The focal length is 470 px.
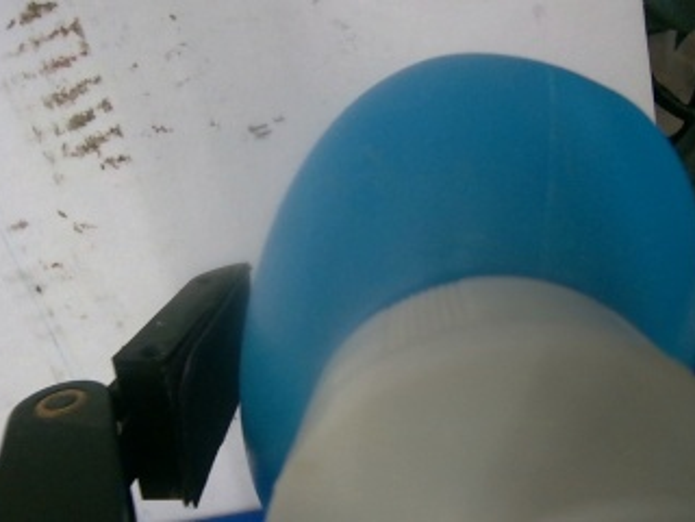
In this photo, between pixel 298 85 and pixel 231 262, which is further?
pixel 231 262

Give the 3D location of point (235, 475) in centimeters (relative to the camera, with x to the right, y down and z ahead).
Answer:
(-6.0, 11.5, 25.5)

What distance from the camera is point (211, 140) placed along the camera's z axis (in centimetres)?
21.0

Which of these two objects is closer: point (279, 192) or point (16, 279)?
point (279, 192)

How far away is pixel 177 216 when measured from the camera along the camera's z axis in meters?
0.220

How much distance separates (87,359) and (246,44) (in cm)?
17.4

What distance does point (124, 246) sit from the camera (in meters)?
0.227

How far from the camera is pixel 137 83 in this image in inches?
8.11

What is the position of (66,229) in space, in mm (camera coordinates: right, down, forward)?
(-132, -15, 227)

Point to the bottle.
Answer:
[472, 218]

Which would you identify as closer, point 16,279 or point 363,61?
point 363,61

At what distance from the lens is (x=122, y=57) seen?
20.4 centimetres

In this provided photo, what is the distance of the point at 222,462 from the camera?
0.254m

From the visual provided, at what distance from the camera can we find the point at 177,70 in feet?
0.666

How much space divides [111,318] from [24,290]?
0.147 feet

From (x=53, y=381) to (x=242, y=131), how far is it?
0.166 m

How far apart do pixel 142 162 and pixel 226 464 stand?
16.0cm

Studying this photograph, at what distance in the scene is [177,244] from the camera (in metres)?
0.224
